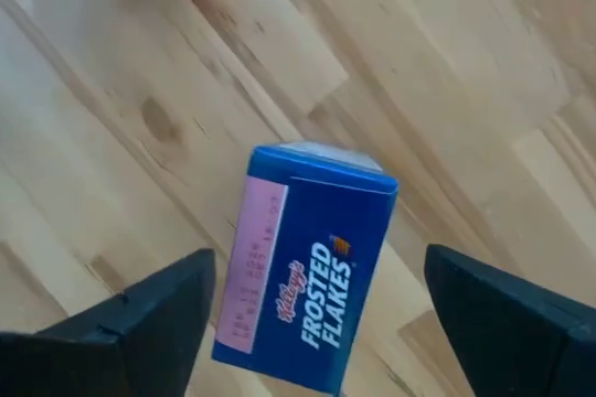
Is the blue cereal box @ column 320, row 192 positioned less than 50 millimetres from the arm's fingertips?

Yes

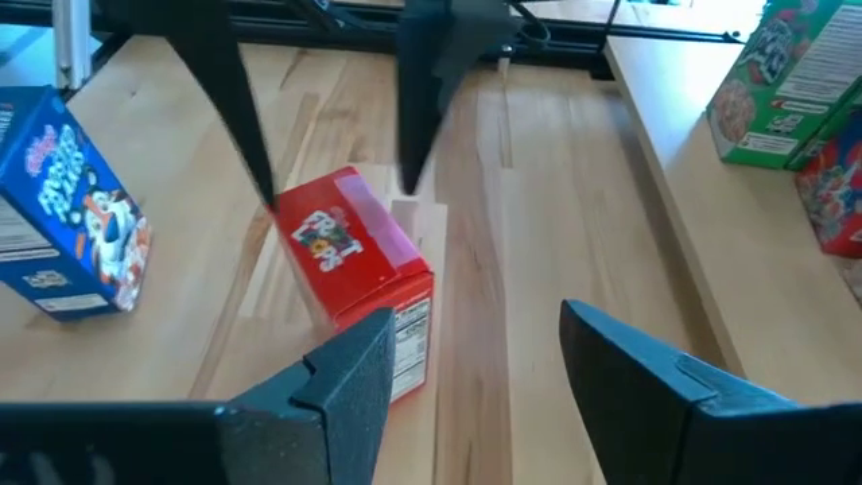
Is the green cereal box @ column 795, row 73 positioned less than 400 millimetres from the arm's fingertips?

Yes

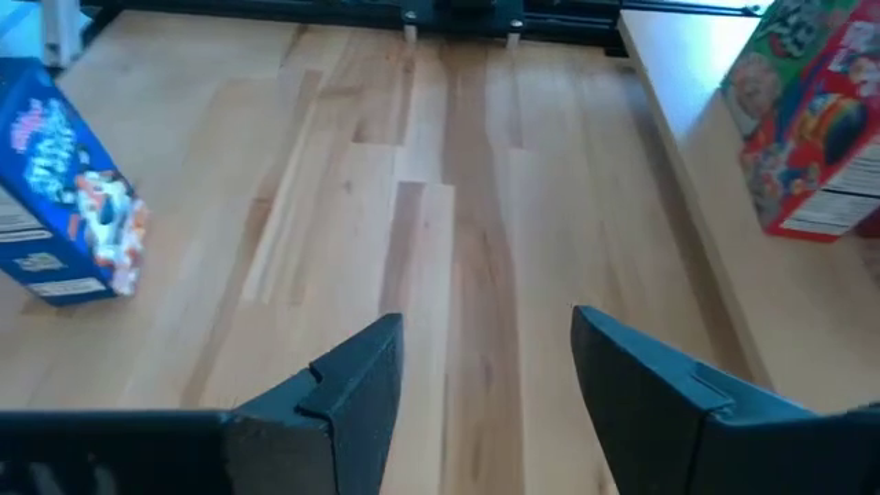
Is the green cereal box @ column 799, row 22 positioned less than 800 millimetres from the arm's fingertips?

Yes

